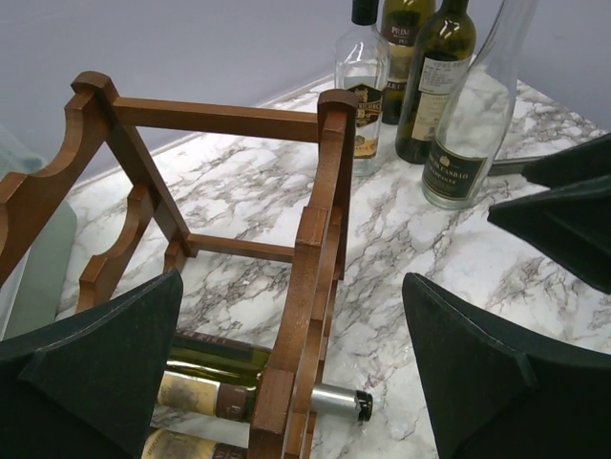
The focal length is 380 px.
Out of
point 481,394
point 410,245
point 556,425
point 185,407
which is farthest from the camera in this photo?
point 410,245

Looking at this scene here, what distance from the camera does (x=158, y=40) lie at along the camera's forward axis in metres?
0.54

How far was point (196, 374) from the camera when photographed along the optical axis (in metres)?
0.35

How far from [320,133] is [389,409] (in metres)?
0.30

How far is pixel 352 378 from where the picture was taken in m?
0.42

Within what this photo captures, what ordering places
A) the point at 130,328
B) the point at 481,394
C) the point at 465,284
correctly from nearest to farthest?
the point at 481,394, the point at 130,328, the point at 465,284

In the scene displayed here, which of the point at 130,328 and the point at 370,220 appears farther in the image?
the point at 370,220

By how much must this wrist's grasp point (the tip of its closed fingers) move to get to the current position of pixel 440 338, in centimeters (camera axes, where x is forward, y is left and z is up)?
(-4.0, -4.5, -1.2)

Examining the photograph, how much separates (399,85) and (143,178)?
0.41 metres

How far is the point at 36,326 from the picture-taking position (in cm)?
41.4

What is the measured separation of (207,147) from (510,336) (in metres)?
0.62

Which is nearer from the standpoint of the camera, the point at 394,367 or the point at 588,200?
the point at 588,200

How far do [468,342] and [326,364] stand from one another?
1.177 feet

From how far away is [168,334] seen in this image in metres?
0.14

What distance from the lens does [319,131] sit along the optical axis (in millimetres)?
291

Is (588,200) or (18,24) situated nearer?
(588,200)

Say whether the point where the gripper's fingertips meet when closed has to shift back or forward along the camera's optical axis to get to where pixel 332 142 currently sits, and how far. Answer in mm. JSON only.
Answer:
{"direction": "forward", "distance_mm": 116}

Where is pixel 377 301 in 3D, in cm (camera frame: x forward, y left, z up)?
(46.8, -8.6, -8.4)

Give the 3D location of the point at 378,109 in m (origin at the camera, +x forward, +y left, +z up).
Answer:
(0.485, -0.091, 0.162)

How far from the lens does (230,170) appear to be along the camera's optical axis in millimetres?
608

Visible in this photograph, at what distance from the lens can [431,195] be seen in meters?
0.54

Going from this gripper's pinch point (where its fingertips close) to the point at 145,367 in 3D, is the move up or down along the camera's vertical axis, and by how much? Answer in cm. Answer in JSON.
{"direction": "down", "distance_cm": 2.3}

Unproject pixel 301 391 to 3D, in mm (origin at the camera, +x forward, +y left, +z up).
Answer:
(280, 6, -118)

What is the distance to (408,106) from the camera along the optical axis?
53.3 centimetres

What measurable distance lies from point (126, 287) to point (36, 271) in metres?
0.10

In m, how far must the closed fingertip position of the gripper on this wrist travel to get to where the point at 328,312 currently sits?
0.31

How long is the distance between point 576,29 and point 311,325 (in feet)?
2.31
